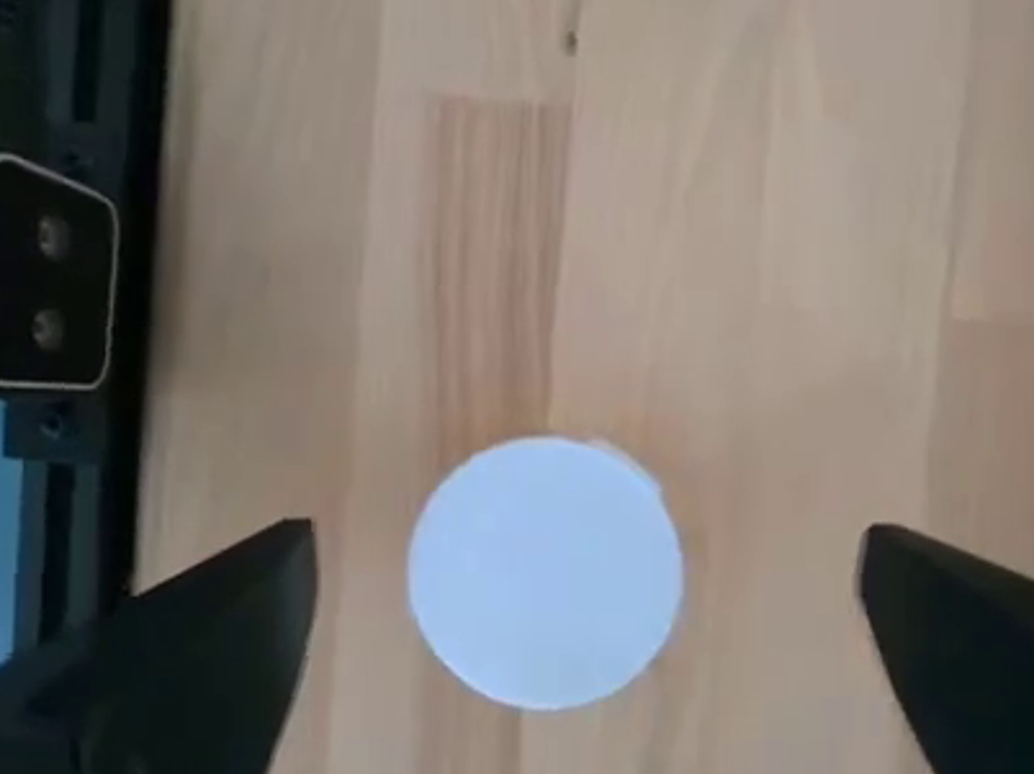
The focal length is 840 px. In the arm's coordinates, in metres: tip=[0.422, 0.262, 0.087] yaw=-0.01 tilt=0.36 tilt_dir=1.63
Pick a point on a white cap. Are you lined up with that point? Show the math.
White cap: at (549, 574)
Where the gripper would land: (581, 528)
Offset right in the picture ≈ -0.005 m
Offset up in the picture ≈ -0.007 m
Picture right, in the arm's axes = (cos(yaw), sin(yaw)) = (cos(-0.01), sin(-0.01)) = (1.000, -0.010)
Picture up, in the arm's axes = (-sin(yaw), cos(yaw)) = (0.010, 1.000)
Move = offset right × picture right + offset up × picture up = -0.005 × (1.000, -0.010) + (-0.007) × (0.010, 1.000) = (-0.005, -0.007) m
New position = tip + move = (0.422, 0.262) + (-0.005, -0.007) = (0.417, 0.255) m
Distance to move = √((-0.005)² + (-0.007)²) = 0.009 m
Lined up (within 0.02 m)? 0.009 < 0.02, so yes
